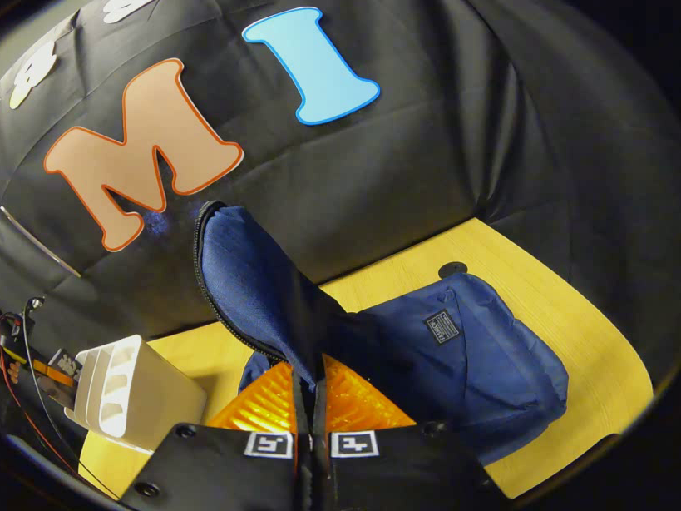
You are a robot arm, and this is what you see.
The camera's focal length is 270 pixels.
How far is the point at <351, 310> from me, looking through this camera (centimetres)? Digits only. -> 50.5
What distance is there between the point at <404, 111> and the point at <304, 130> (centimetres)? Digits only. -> 19.2
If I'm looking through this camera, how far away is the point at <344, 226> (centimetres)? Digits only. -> 52.9
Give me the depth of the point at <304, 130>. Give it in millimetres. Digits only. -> 404
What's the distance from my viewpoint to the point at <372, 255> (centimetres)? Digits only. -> 58.7
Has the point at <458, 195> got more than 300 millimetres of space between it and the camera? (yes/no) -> Yes
